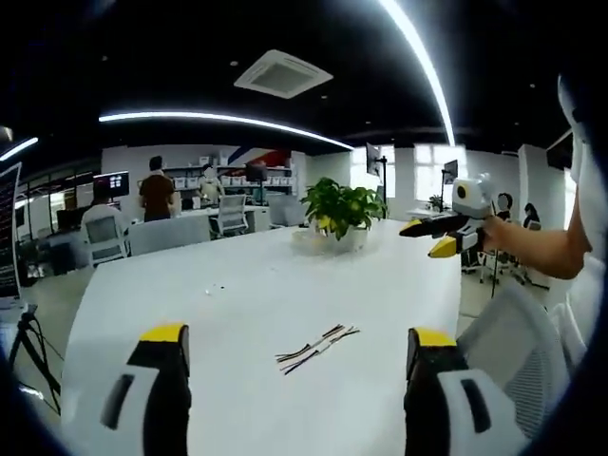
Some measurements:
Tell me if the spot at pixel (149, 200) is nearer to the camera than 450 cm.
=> yes
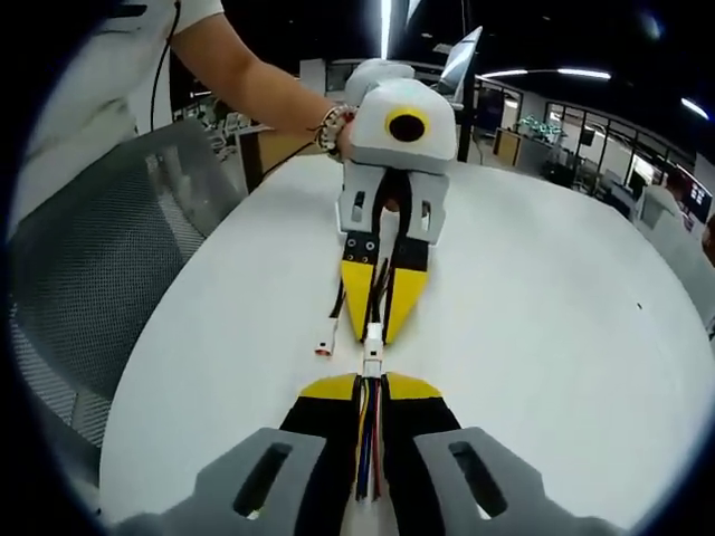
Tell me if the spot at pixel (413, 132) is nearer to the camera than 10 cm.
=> no
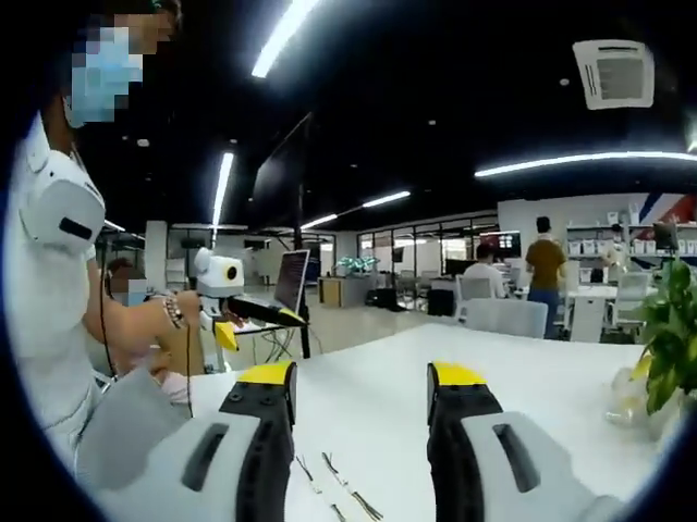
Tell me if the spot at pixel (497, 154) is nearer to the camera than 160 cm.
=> no
